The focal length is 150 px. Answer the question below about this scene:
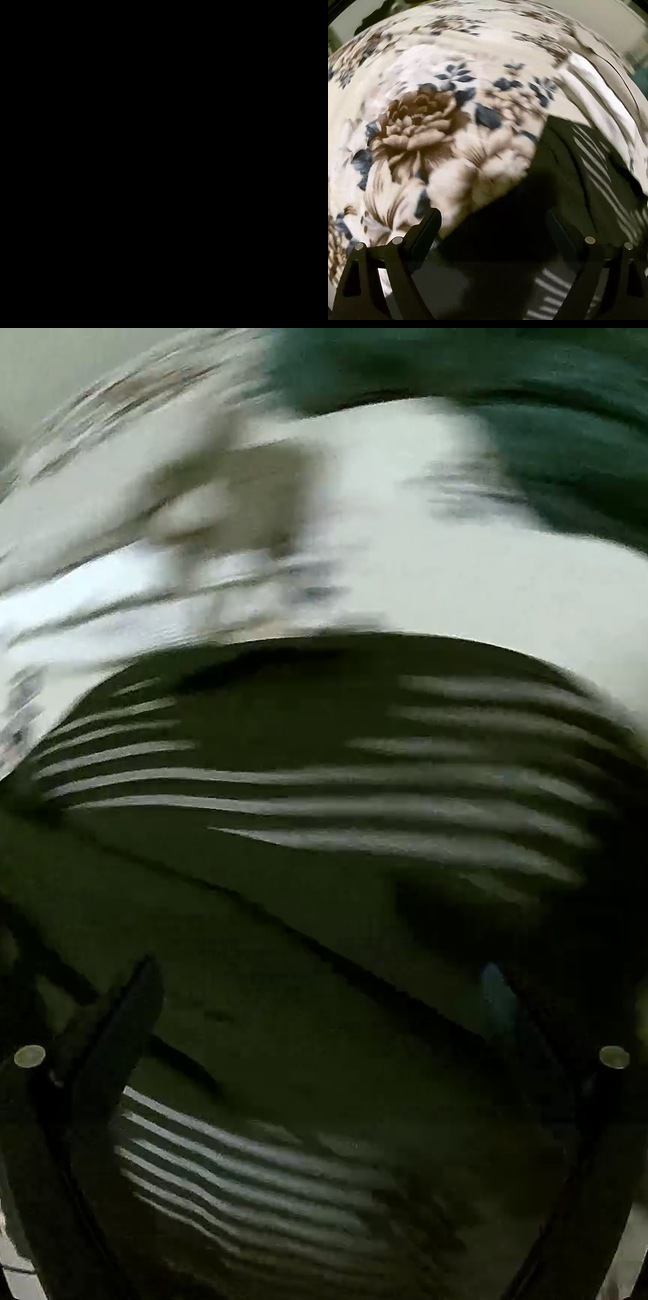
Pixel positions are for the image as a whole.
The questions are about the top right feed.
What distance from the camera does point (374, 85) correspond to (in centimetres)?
20.9

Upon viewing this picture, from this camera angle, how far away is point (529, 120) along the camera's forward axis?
232 mm

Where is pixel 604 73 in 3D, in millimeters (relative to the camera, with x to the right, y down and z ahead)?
(231, -179, 202)

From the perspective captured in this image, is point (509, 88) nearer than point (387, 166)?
No

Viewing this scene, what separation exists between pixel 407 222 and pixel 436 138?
116mm

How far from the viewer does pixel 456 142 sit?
20.0cm

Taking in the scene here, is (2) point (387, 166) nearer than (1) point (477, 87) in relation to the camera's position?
Yes

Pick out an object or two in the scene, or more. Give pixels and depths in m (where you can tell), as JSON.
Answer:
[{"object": "flowered blanket", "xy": [413, 138], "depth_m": 0.192}, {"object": "dark striped garment", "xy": [590, 172]}]

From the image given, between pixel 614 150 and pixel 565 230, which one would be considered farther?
pixel 614 150

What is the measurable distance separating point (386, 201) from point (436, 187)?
74mm

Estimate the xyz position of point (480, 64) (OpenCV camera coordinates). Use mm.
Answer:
(-16, -185, 254)

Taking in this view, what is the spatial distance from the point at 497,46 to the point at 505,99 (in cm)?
16.7

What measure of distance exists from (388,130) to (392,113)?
0.031m

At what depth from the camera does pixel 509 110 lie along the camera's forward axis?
22.9cm

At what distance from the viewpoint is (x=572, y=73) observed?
0.238 metres

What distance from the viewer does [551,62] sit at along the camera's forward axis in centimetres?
30.0

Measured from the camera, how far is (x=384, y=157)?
177 millimetres

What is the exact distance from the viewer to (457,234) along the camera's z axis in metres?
0.166
